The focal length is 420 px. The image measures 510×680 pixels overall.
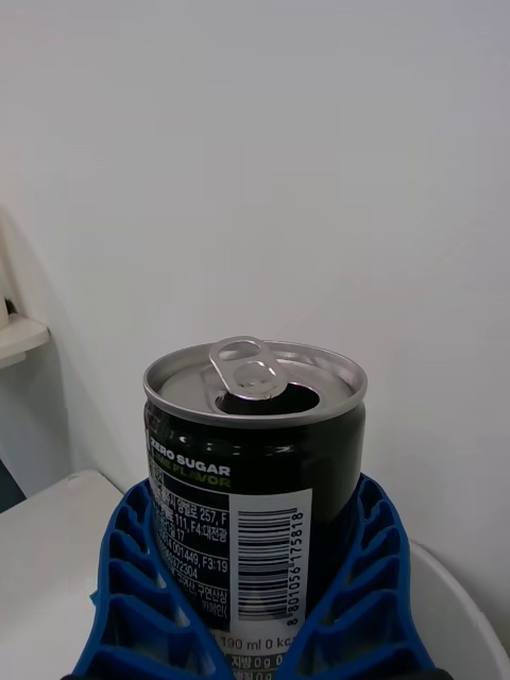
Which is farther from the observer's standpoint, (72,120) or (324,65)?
(72,120)

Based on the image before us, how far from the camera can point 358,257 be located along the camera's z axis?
0.23 meters

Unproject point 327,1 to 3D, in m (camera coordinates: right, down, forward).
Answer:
(0.037, -0.162, 0.195)

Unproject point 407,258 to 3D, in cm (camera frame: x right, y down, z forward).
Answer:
(7.8, -4.2, 20.7)

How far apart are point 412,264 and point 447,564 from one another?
18.4 centimetres

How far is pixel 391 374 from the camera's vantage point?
23.6 cm

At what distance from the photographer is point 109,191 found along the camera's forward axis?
0.40 meters

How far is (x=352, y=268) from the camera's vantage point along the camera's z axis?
0.23 metres

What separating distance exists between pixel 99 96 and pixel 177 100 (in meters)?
0.11

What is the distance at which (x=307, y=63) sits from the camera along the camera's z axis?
0.697ft

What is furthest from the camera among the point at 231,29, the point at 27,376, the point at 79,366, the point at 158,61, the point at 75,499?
the point at 27,376

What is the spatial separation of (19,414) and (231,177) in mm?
1006

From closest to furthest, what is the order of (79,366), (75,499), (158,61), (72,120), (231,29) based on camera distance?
(231,29) < (158,61) < (72,120) < (79,366) < (75,499)

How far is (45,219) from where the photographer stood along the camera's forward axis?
53.8 centimetres

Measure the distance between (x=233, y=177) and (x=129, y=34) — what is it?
145 millimetres

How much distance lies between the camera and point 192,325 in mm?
369

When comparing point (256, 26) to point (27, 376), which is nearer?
point (256, 26)

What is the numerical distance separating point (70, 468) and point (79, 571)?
1.097 ft

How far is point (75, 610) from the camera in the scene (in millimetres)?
504

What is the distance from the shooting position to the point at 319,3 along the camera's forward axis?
0.20 meters

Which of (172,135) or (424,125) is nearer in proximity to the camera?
(424,125)

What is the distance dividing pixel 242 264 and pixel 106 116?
0.20m

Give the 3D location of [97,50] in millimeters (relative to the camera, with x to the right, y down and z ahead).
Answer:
(-126, -241, 339)
